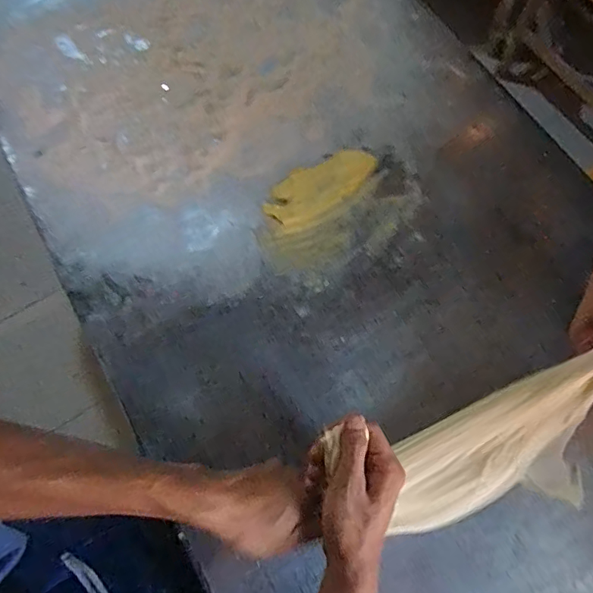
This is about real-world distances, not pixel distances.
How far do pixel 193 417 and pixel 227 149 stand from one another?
1.118 ft

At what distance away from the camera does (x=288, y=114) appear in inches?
25.21

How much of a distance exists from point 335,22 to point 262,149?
24.3 cm

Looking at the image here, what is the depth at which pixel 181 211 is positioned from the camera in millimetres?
584

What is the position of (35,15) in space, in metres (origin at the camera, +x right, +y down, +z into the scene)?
(-0.410, -0.440, 0.748)

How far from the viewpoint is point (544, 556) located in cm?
45.3

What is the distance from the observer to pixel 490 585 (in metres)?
0.44

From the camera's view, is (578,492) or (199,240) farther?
(199,240)

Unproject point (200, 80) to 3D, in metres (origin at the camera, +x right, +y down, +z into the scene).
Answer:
(-0.134, -0.302, 0.665)

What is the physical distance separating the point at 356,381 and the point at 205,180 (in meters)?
0.31

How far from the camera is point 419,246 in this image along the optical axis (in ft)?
1.83

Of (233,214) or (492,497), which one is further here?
(233,214)

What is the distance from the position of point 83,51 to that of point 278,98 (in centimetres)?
32.1

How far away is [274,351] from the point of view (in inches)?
20.90

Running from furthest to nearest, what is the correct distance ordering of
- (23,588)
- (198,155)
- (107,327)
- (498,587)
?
(198,155) > (107,327) > (498,587) > (23,588)

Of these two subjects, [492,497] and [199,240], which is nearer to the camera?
[492,497]

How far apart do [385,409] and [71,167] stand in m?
0.50

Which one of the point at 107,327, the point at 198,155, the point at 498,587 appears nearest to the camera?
the point at 498,587

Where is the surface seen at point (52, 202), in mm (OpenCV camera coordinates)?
(-310, -120, 607)

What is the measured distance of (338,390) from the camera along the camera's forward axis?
1.675 ft

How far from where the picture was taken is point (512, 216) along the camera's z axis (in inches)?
22.23

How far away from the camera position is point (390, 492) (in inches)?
15.33

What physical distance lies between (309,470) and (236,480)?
0.06 metres
